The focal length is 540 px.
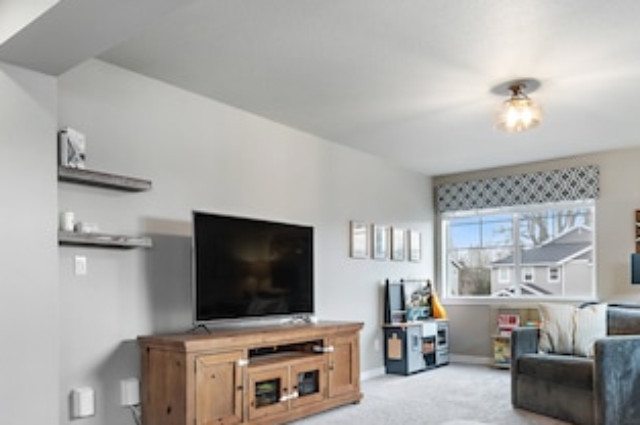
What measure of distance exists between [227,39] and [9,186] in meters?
1.48

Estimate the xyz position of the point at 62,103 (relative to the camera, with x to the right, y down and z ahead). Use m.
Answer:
(-1.57, -0.64, 3.32)

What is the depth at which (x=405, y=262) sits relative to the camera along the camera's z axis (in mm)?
6520

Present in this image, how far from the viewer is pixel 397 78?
157 inches

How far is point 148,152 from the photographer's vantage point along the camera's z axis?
3.76m

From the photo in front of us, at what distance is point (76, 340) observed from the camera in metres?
3.15

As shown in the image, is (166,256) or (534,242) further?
(534,242)

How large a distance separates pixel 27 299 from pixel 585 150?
5674mm

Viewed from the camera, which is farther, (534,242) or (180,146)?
(534,242)

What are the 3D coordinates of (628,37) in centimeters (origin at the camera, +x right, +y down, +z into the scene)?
(180, -99, 335)

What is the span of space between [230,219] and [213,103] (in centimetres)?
106

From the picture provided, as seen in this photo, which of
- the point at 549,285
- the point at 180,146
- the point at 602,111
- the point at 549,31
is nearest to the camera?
the point at 549,31

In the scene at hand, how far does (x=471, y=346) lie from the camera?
666 cm

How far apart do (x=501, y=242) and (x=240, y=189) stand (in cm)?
386

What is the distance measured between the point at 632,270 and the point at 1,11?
5851 mm

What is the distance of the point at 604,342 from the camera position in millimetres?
3626

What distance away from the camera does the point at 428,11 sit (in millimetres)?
3035

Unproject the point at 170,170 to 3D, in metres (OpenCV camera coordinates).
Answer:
(-1.08, -0.27, 3.89)

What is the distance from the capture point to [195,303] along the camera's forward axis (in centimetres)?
348

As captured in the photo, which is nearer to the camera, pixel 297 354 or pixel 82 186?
pixel 82 186

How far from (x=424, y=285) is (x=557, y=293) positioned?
60.9 inches

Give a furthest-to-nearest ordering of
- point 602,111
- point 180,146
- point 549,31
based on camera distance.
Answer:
point 602,111 → point 180,146 → point 549,31

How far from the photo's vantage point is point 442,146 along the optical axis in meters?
5.82
